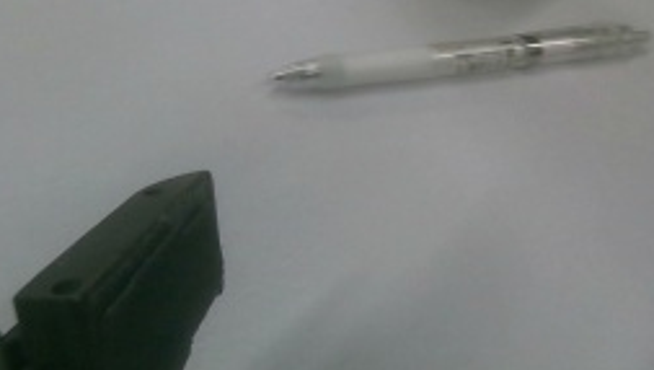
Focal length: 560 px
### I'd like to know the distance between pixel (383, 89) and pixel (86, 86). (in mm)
It's about 94 millimetres.

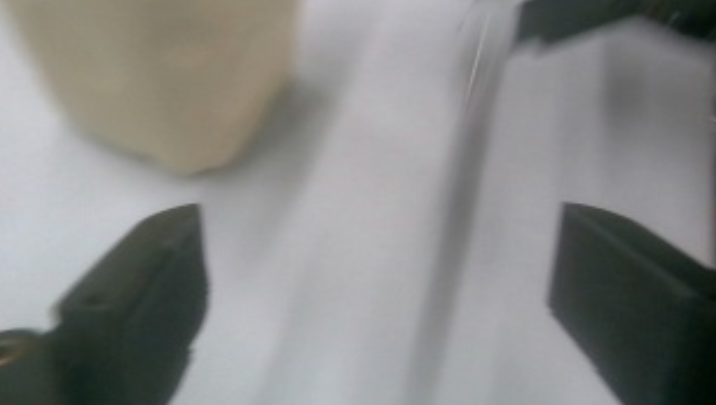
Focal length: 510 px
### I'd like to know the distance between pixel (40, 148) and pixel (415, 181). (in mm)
It's about 154 millimetres.

